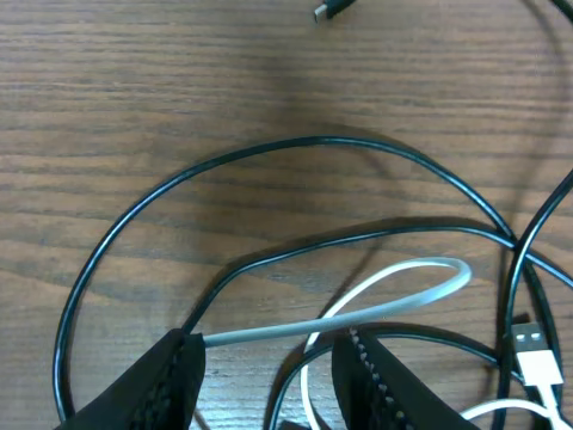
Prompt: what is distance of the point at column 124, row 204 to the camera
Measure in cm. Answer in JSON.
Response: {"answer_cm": 18.0}

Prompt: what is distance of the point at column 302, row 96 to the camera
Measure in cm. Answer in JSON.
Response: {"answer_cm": 19.5}

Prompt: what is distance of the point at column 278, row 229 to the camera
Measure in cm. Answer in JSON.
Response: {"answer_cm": 18.3}

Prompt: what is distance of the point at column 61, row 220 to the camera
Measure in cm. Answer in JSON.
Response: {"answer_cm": 17.7}

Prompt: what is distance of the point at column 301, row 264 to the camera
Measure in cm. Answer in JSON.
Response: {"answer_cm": 18.1}

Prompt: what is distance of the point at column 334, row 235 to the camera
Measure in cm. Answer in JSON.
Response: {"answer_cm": 18.5}

